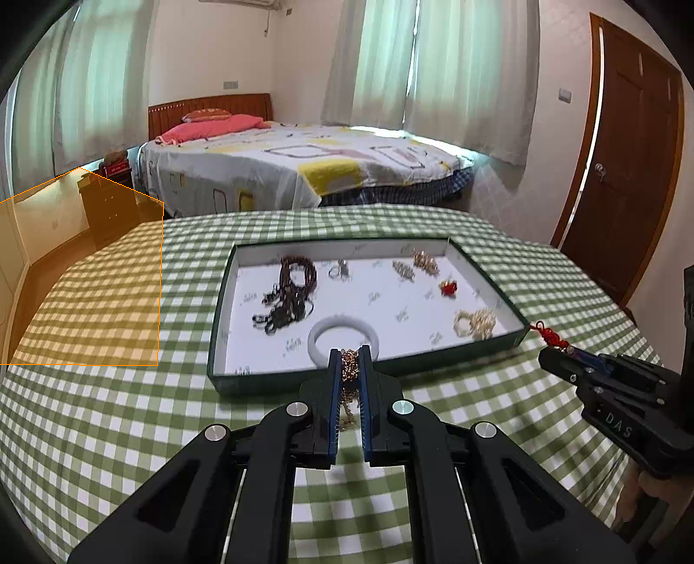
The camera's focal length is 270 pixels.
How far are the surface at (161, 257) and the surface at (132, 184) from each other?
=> Roughly 207.4 centimetres in a straight line.
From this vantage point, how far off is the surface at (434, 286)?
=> Somewhere near 35.0 centimetres.
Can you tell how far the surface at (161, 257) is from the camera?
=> Maybe 35.4 centimetres.
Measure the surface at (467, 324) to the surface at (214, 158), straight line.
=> My estimate is 93.2 centimetres.
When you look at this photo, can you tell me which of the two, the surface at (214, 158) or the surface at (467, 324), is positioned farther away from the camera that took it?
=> The surface at (214, 158), it's more distant.
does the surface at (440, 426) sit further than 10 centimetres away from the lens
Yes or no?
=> no
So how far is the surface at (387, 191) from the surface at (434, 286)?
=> Roughly 61.5 centimetres.
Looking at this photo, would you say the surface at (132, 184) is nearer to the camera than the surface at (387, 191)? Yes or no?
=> no
